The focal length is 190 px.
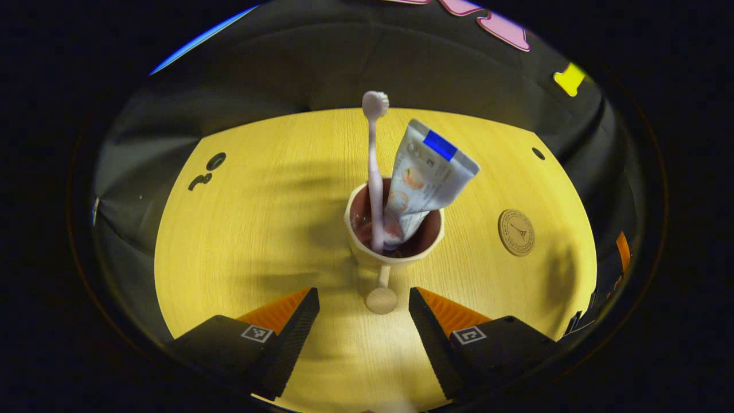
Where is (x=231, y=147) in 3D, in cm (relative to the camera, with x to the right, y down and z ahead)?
(-29.2, -15.9, 30.1)

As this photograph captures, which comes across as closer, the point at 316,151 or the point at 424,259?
the point at 424,259

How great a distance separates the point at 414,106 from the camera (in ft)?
1.206

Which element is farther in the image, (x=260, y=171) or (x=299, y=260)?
(x=260, y=171)

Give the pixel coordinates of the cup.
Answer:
(430,240)

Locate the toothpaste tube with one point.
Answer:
[421, 177]

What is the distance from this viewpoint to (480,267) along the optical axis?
0.200 meters

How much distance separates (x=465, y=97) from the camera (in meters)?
0.304

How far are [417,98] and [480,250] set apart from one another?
0.381 m

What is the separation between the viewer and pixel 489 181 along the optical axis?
273 millimetres

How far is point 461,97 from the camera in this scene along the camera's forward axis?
1.014 feet

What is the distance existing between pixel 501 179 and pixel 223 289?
0.499 meters

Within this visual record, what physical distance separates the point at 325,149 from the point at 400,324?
312 millimetres

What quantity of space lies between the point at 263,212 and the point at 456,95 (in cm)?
47.8

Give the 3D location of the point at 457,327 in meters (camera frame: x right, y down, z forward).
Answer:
(0.052, 0.074, 0.074)

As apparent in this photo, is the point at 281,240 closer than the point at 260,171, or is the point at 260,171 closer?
the point at 281,240

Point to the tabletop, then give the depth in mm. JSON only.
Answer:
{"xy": [257, 218], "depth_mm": 224}

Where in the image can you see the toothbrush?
(374, 172)

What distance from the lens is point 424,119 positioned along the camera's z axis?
35.7 cm

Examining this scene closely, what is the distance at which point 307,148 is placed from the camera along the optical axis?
0.293 metres

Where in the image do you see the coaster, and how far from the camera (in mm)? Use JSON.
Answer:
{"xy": [515, 232], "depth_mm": 223}

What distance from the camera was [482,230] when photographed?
22.6 cm
